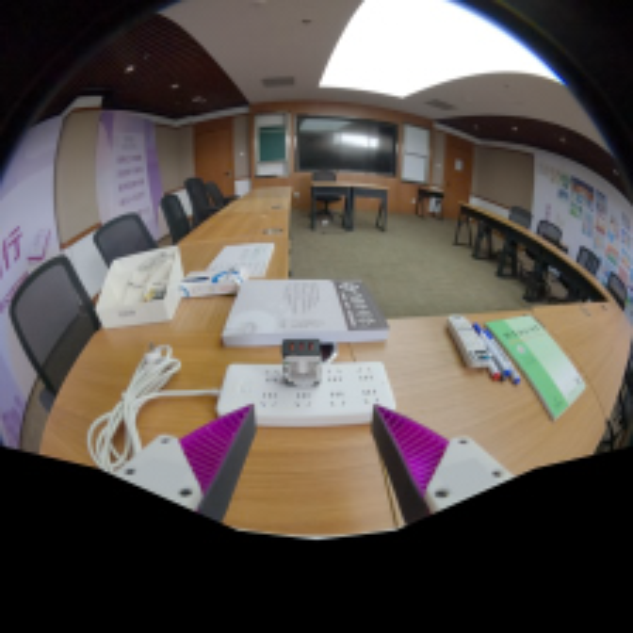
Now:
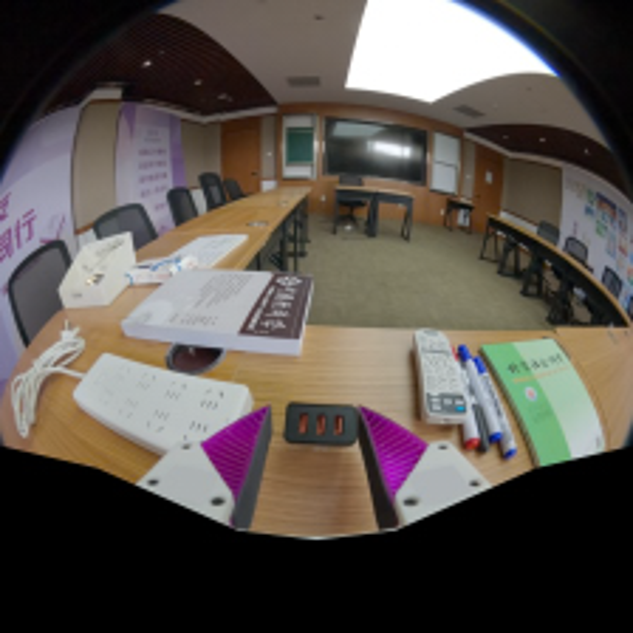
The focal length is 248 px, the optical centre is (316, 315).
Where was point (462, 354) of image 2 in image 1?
[476, 329]
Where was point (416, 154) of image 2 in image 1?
[386, 145]
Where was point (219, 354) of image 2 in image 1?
[332, 347]
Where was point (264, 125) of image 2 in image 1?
[236, 126]
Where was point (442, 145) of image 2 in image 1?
[412, 137]
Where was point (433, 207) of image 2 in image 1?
[405, 197]
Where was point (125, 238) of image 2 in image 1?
[173, 252]
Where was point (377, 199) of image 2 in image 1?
[353, 193]
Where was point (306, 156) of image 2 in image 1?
[278, 154]
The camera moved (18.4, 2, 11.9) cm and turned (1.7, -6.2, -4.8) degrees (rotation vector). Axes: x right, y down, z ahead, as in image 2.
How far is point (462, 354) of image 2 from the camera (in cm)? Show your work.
In image 1: (476, 329)
Lens distortion: too large to triangulate
Depth by eye ≈ 27.6 cm
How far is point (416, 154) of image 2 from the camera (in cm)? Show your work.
In image 1: (386, 145)
Lens distortion: too large to triangulate
Depth by eye ≈ 421.2 cm
